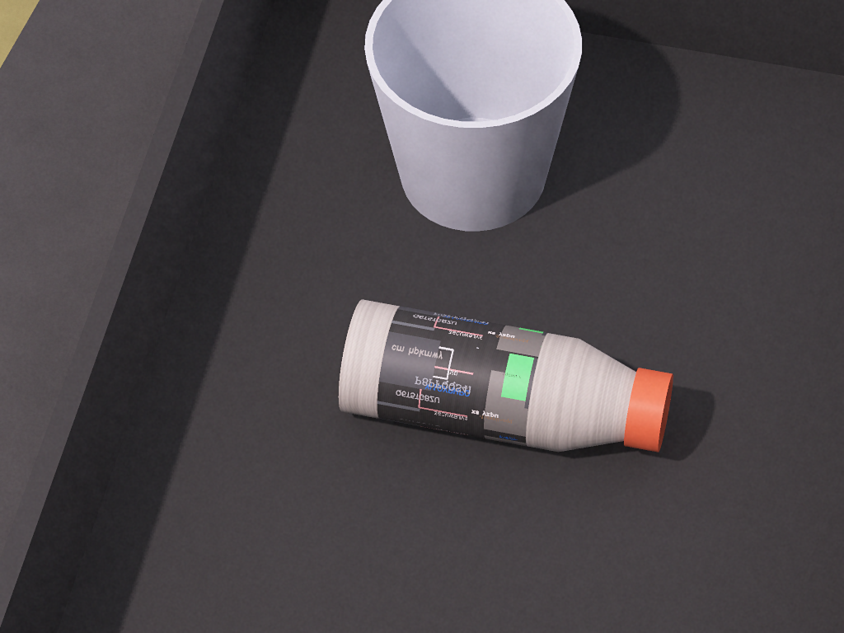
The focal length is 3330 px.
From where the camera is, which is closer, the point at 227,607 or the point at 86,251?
the point at 227,607

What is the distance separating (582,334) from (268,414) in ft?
0.418

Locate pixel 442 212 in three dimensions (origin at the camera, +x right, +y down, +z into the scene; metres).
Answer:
(0.008, -0.041, 1.325)

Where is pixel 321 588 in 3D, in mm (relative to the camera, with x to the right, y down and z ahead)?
(-37, 101, 1236)

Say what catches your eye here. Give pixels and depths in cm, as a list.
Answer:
- cup (473, 84): 135.1 cm

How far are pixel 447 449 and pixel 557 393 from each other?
5.7cm

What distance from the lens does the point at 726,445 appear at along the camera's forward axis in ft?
4.170

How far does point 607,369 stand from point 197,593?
174 millimetres

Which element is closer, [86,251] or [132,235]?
[132,235]

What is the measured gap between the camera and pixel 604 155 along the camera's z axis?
1356mm

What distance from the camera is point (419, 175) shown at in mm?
1308

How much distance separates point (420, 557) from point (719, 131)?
0.238 meters

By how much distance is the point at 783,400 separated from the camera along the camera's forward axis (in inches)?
50.51

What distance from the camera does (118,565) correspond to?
1.243 metres

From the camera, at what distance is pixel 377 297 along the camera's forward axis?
1315mm

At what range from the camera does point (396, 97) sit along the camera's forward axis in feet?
4.169

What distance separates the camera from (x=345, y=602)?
1232 mm
